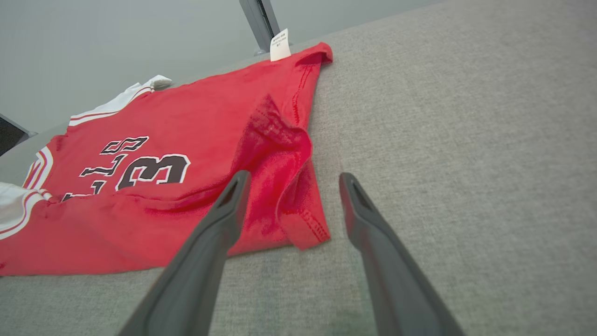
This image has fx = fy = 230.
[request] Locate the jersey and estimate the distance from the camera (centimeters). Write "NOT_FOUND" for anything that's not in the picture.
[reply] x=187, y=117, 24.1 cm
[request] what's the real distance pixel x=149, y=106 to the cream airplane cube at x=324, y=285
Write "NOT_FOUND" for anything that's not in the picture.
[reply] NOT_FOUND
